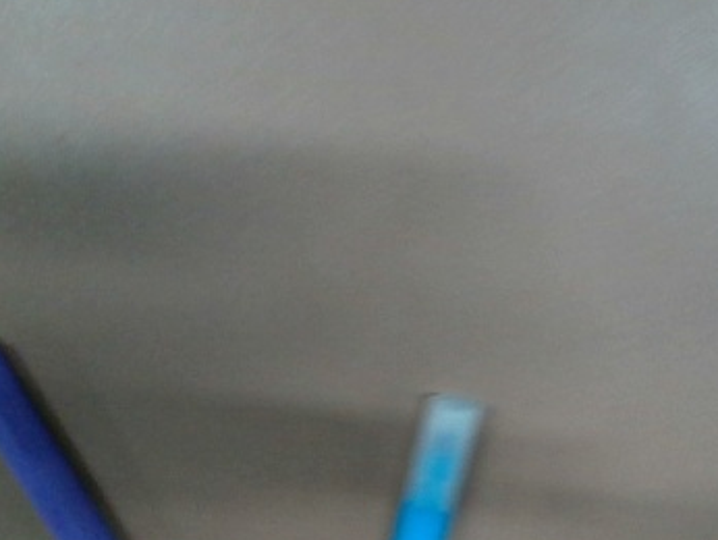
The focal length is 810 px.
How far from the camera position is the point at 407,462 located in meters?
0.26

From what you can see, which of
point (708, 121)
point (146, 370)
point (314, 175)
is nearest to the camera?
point (708, 121)

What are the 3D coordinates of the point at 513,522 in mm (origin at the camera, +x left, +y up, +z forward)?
(-51, -83, 255)

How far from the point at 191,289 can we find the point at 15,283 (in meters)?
0.06

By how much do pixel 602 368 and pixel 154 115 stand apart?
0.514 ft

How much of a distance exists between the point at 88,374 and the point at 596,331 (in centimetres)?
16.5

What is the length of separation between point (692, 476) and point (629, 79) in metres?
0.12

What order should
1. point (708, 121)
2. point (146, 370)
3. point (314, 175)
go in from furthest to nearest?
1. point (146, 370)
2. point (314, 175)
3. point (708, 121)

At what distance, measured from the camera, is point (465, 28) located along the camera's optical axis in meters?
0.23

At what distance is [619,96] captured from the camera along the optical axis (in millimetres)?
229

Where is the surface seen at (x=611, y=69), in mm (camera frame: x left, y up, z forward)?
(-73, 57, 228)

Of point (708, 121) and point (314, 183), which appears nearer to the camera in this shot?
point (708, 121)

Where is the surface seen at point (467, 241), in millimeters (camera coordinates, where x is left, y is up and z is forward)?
(-33, 8, 244)

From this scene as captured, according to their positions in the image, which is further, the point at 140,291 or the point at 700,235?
the point at 140,291

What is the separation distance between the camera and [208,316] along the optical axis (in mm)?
263

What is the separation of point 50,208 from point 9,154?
0.066ft

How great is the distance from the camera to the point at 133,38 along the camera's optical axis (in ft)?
0.83

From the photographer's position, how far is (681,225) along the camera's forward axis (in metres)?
0.23

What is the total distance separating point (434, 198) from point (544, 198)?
0.03 meters

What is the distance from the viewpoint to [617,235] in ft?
0.77

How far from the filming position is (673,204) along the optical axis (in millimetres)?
230

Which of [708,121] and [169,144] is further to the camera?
[169,144]

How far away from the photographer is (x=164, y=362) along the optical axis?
0.27 m
